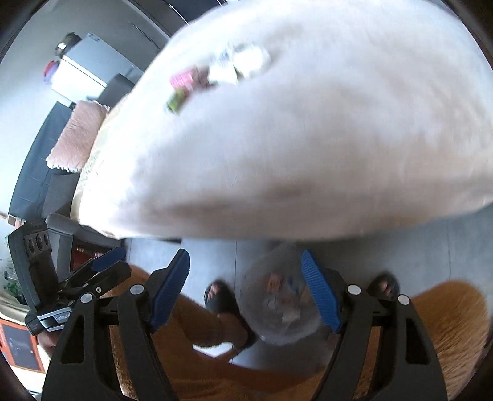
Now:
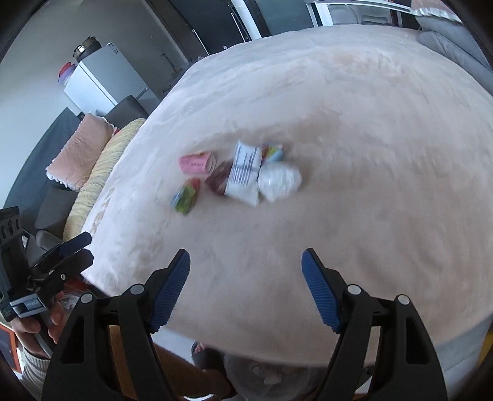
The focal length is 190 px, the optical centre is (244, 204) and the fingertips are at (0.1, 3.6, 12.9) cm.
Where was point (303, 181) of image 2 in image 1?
[273, 61]
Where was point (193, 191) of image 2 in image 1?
[182, 94]
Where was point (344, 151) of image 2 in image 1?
[306, 40]
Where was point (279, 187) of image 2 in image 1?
[251, 61]
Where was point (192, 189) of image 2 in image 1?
[181, 93]
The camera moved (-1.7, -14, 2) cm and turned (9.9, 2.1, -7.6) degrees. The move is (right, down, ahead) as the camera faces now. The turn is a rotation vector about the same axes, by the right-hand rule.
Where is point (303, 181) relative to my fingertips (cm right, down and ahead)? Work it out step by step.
Same point in image 1: (273, 61)
Lens distortion: too large to triangulate
Estimated depth ≈ 24.2 cm
Right of the camera ≈ 7.8 cm
Down from the camera ≈ -3.1 cm
From the fingertips = (right, down, depth) − fingertips = (7.8, -3.1, 24.2) − (0.1, 3.6, 12.9) = (7.7, -6.7, 11.3) cm
Between the fingers? no
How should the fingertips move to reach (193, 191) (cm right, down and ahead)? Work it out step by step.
Same point in image 1: (182, 94)
Lens distortion: too large to triangulate
Estimated depth ≈ 29.4 cm
Right of the camera ≈ -8.1 cm
Down from the camera ≈ -2.2 cm
From the fingertips = (right, down, depth) − fingertips = (-8.1, -2.2, 29.4) − (0.1, 3.6, 12.9) = (-8.2, -5.8, 16.5) cm
Between the fingers? no
